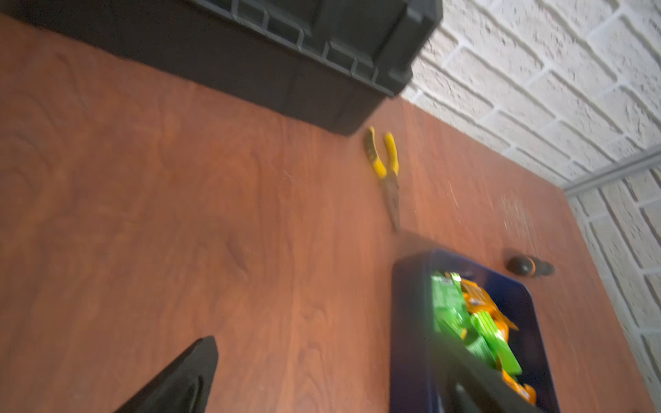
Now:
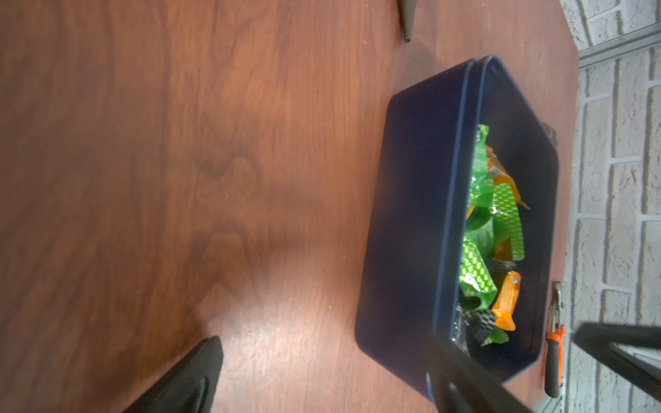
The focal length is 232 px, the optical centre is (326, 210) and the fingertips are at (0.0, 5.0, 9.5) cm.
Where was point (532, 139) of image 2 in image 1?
[499, 281]
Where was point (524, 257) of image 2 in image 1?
[522, 373]
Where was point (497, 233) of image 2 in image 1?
[493, 348]
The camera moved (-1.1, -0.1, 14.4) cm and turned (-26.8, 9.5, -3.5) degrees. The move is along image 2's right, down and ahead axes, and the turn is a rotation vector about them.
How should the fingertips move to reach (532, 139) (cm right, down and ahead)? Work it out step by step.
Same point in image 1: (499, 281)
Lens distortion: small
Corrected for the turn = (499, 281) rotated by (26.8, -9.5, 3.5) degrees = (440, 176)
Shift in x = 440 - 532 = -92 px
Pixels from centre = 440 - 326 = 114 px
Depth = (focal length * move right - pixels from centre * move ahead) / shift = (232 * (-1.1) - 114 * 14.4) / (-92) = (-255.2 - 1641.6) / (-92) = -1896.8 / (-92) = 20.6 cm
Right of the camera ~ 18.4 cm
Down from the camera ~ -6.0 cm
From the fingertips = (right, down, depth) - fingertips = (18.4, -6.0, 20.6) - (0.0, 5.0, 9.5) = (18.4, -11.0, 11.1) cm
Is that point where the fingertips would close? no
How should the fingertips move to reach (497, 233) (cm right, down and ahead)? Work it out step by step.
Same point in image 1: (493, 348)
Lens distortion: small
Corrected for the turn = (493, 348) rotated by (26.8, -9.5, 3.5) degrees = (419, 227)
Shift in x = 419 - 497 = -78 px
Pixels from centre = 419 - 326 = 93 px
Depth = (focal length * move right - pixels from centre * move ahead) / shift = (232 * (-1.1) - 93 * 14.4) / (-78) = (-255.2 - 1339.2) / (-78) = -1594.4 / (-78) = 20.4 cm
Right of the camera ~ 15.2 cm
Down from the camera ~ 1.9 cm
From the fingertips = (right, down, depth) - fingertips = (15.2, 1.9, 20.4) - (0.0, 5.0, 9.5) = (15.2, -3.1, 10.9) cm
Is that point where the fingertips would close? no
